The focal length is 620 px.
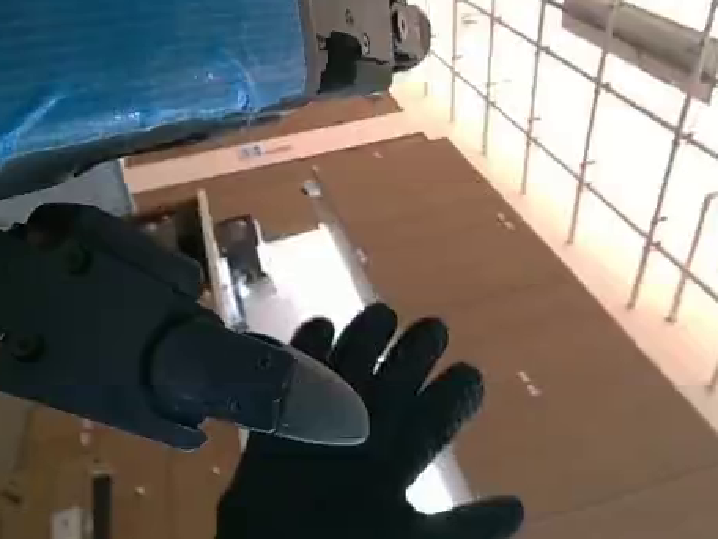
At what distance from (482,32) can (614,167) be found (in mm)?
1436

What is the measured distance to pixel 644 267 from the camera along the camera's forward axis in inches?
126.95

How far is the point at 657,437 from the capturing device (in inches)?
93.57

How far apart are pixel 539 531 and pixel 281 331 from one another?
4.579 feet

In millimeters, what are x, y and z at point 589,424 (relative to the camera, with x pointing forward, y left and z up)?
(2415, -870, -585)

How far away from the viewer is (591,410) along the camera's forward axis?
2.46 metres

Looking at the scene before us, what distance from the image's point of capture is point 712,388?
2684 millimetres

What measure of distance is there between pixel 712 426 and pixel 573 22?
7.149 feet

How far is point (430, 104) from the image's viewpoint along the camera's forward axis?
4627mm

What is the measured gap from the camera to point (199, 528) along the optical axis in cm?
219.0

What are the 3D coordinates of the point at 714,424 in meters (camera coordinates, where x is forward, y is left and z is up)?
(2.552, -1.407, -0.613)

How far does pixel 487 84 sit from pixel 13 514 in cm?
364.0

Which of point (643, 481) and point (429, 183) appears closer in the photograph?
point (643, 481)

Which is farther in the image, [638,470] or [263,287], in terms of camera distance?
[263,287]

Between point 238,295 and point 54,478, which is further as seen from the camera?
point 238,295

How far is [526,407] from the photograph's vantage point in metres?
2.48

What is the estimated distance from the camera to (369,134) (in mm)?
4233

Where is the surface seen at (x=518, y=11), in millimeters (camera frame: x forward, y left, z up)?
(3795, -988, 1597)

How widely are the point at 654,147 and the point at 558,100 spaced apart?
2.491ft

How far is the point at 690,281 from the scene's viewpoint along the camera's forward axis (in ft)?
10.01

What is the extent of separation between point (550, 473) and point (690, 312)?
1.32 meters
